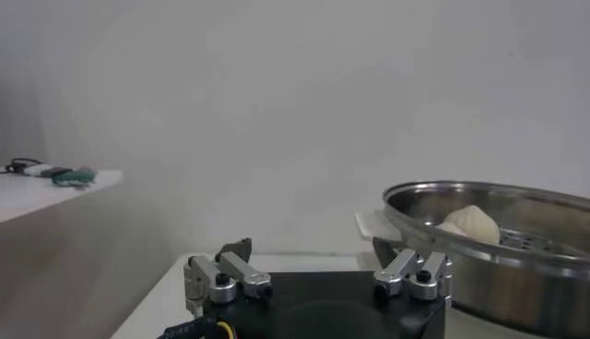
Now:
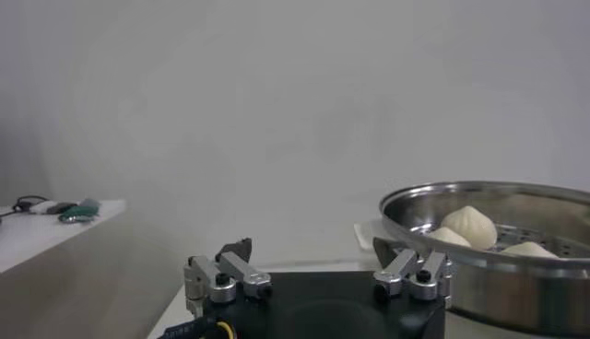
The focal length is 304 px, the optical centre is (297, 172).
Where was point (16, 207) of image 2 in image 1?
[9, 167]
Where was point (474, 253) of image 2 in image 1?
[478, 246]
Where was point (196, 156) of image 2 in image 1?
[199, 134]
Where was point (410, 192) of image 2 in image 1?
[415, 187]
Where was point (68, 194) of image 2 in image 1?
[64, 161]
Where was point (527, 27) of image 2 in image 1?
[548, 32]
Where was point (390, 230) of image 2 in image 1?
[393, 221]
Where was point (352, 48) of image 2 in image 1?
[367, 38]
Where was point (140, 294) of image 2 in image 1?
[130, 269]
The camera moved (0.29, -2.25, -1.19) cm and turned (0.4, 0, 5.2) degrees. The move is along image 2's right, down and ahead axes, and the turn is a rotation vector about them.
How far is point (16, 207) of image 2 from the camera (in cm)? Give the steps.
In image 1: (9, 167)
Lens distortion: small
Without the rotation = (9, 167) rotated by (-0.4, 0, -5.2) degrees = (10, 195)
Disparity in y = 195 - 207 = -12 px
Pixels from centre = 195 - 172 = 23 px
Depth = (focal length * move down - pixels from centre * move ahead) / disparity = (304 * (-2.25) - 23 * (-1.19)) / (-12) = (-684 - (-27.37)) / (-12) = -656.63 / (-12) = 54.7 cm
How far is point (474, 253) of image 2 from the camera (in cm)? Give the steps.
In image 1: (478, 246)
Lens distortion: small
Without the rotation = (478, 246) rotated by (-0.4, 0, -5.2) degrees = (484, 231)
Disparity in y = 231 - 253 = -22 px
Pixels from centre = 231 - 172 = 59 px
Depth = (focal length * move down - pixels from centre * move ahead) / disparity = (304 * (-2.25) - 59 * (-1.19)) / (-22) = (-684 - (-70.21)) / (-22) = -613.79 / (-22) = 27.9 cm
